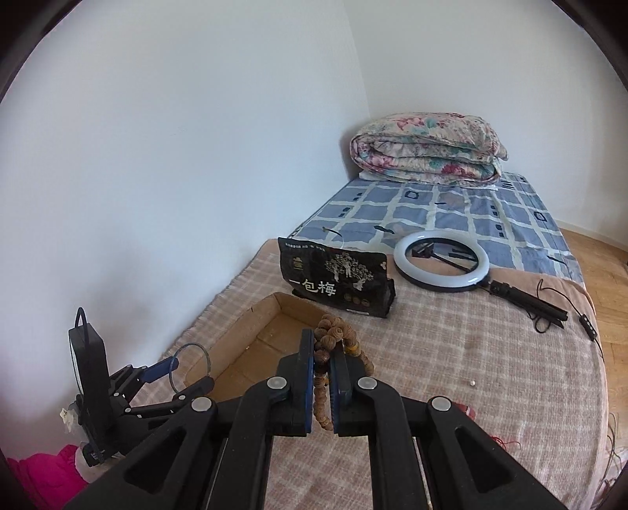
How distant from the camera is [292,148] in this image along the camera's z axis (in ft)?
2.544

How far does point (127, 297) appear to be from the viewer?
401mm

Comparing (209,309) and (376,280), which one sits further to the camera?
(209,309)

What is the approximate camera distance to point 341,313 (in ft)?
1.624

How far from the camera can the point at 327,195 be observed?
1.035 m

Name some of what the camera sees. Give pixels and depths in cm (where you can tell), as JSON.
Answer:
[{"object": "bangle", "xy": [192, 345]}, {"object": "ring light", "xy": [442, 263]}, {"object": "folded floral quilt", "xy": [428, 153], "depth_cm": 90.8}, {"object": "box", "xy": [251, 314], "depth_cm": 46.5}, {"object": "long brown bead necklace", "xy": [332, 334]}]

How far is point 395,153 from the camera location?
97.7 cm

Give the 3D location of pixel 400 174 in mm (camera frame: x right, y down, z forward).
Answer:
(401, -463, 1027)

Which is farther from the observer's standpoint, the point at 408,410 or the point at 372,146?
the point at 372,146

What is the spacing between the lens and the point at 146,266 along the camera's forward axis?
436 millimetres

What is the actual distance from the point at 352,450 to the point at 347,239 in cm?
57.9

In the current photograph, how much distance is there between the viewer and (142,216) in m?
0.404

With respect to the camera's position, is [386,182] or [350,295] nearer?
[350,295]

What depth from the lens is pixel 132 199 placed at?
37.3 centimetres

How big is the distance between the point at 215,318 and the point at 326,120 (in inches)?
35.90

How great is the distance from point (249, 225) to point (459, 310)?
59.5cm

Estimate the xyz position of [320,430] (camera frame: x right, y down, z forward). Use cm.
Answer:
(0.6, 24.0, 31.2)

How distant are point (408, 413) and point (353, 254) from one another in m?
0.357
